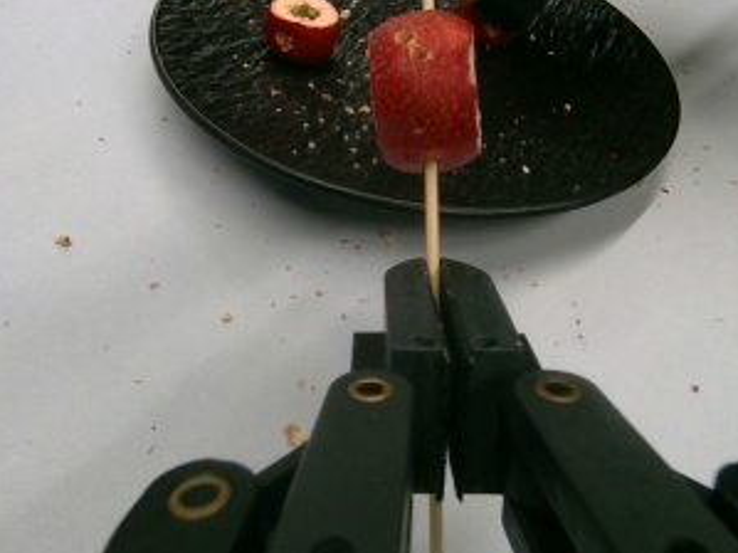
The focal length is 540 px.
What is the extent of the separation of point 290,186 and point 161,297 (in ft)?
0.19

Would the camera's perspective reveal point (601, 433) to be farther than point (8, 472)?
No

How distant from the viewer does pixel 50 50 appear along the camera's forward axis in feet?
0.72

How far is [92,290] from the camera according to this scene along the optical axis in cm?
15.1

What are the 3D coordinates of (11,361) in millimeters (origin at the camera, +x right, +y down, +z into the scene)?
(-90, 21, 136)

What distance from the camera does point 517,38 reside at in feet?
0.81

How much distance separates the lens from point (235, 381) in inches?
5.46

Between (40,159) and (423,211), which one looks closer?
(423,211)

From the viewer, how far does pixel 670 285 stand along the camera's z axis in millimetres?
176

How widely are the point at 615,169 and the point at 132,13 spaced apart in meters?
0.22

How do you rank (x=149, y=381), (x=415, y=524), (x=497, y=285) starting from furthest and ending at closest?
1. (x=497, y=285)
2. (x=149, y=381)
3. (x=415, y=524)

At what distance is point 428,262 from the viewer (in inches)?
4.19

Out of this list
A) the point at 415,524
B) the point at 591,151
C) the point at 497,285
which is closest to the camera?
the point at 415,524

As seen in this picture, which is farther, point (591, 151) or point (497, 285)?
point (591, 151)

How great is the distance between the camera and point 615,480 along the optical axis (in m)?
0.05

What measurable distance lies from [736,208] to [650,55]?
0.08 metres

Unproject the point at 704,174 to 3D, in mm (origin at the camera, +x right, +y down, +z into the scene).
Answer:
(138, -42, 215)

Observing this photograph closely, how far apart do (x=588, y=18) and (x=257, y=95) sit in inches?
6.51

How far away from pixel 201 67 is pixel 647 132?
0.16 meters

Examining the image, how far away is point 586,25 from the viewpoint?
0.811ft

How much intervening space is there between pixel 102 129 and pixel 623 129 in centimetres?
19.1

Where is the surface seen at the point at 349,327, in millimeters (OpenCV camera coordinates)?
(-5, 14, 152)

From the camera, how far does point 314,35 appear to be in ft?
0.66
